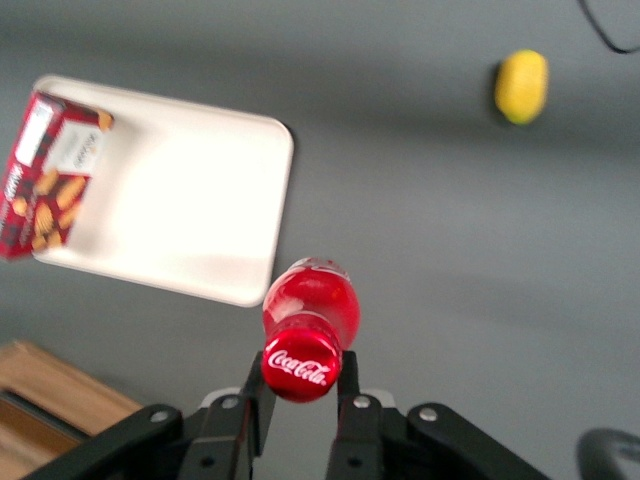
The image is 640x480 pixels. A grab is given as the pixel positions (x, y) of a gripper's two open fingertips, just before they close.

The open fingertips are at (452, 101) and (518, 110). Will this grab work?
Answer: No

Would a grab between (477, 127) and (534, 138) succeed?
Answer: No

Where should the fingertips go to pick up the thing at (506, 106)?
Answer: [[482, 83], [549, 96]]

